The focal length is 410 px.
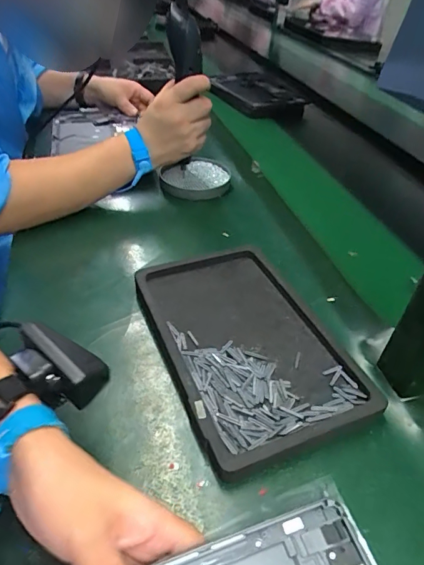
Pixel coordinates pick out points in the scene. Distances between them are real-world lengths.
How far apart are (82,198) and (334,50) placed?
123.3 cm

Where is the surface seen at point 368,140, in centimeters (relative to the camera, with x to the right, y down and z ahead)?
(32.1, -29.3, 85.0)

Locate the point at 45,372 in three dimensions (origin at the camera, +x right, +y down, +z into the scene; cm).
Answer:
(-11.0, 5.9, 27.2)

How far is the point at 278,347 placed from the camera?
400 mm

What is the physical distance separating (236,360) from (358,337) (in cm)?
14.4

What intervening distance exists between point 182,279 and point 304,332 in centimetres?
14.9

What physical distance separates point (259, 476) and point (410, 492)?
0.378ft

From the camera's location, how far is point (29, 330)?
30.0 centimetres

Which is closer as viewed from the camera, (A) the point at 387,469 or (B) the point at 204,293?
(A) the point at 387,469

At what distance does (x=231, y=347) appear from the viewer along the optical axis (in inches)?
15.54

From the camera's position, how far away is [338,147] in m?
0.904

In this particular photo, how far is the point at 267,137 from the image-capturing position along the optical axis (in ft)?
2.727

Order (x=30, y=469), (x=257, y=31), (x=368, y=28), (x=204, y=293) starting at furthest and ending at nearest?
(x=368, y=28)
(x=257, y=31)
(x=204, y=293)
(x=30, y=469)

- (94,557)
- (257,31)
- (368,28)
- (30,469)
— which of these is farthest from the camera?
(368,28)

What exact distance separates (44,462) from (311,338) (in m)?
0.264

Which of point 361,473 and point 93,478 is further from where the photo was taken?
point 361,473

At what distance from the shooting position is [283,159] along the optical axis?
29.94 inches

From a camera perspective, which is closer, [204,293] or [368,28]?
[204,293]

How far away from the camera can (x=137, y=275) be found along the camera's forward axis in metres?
0.452

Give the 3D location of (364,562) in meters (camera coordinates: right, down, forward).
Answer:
(0.089, 0.163, 0.240)

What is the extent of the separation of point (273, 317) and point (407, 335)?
0.430 ft

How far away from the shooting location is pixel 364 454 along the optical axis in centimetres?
33.4

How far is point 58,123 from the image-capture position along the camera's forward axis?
0.767m
